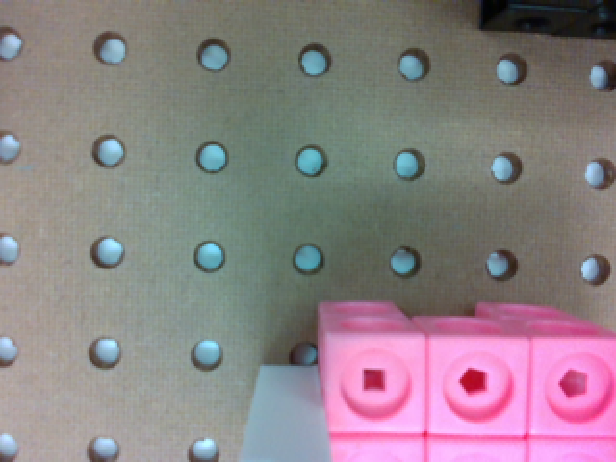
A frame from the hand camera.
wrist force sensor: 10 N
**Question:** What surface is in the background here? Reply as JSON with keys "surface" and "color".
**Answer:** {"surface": "perforated board with a grid of round holes", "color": "brown"}

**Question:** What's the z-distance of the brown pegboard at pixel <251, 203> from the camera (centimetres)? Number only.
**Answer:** 15.1

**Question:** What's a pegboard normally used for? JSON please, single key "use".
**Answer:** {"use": "holding hooks or pegs so tools and other items can be hung up"}

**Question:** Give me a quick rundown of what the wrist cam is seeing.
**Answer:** Bright pink cubes with round recesses and small angular holes are grouped at the lower right, next to a pale grey piece. Behind them is a brown board with rows of round holes. Part of a black object shows at the top right corner.

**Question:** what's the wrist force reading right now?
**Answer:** The wrist force sensor reads 10 N.

